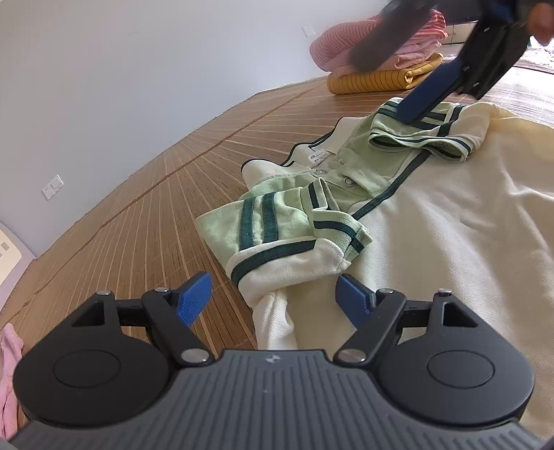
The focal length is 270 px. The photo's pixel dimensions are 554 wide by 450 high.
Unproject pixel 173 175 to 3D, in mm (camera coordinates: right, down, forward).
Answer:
(-278, -133, 665)

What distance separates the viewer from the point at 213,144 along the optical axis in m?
0.747

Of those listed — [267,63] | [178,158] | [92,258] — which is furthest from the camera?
[267,63]

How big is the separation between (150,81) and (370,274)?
63.74 inches

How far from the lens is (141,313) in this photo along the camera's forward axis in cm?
8.3

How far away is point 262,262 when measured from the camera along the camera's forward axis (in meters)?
0.160

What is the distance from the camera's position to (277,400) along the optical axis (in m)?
0.047

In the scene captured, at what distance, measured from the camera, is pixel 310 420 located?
4.1 cm

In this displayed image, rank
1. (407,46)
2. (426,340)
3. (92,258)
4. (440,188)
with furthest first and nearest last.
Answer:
(92,258) > (407,46) > (440,188) > (426,340)

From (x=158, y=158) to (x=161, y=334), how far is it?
131.0 centimetres

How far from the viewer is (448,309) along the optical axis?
0.080 metres

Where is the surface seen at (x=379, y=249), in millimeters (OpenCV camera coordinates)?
(68, 17, 167)

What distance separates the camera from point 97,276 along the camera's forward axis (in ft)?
1.233

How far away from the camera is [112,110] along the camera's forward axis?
4.002 ft

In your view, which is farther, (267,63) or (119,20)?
(267,63)

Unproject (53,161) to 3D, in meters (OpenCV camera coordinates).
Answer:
(-1.352, -0.367, 1.136)

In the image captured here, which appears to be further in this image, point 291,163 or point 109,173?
point 109,173

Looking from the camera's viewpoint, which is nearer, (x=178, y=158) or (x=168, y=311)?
(x=168, y=311)

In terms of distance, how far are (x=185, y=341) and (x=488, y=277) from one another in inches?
5.80

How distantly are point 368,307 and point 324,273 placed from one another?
2.00 inches

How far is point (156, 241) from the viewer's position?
0.362 metres

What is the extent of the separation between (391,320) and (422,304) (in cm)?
2.3

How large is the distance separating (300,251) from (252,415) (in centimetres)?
12.1
